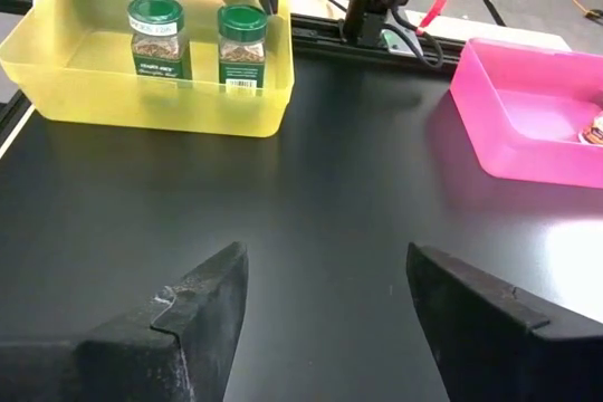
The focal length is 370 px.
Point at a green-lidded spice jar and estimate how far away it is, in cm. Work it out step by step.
Position in the image: (161, 40)
Endpoints: (131, 41), (186, 37)
Apparent size = √((186 - 131)² + (41 - 37)²) = 55 px
Actual size ≈ 4.5 cm
Depth = focal length × actual size / apparent size = 370 × 4.5 / 55 = 30.3 cm
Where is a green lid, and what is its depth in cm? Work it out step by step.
Position in the image: (242, 18)
Endpoints: (219, 24), (266, 24)
Apparent size = 266 - 219 = 47 px
Actual size ≈ 4.0 cm
Depth = focal length × actual size / apparent size = 370 × 4.0 / 47 = 31.5 cm
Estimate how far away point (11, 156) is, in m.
0.319
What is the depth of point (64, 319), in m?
0.248
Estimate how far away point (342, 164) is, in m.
0.378
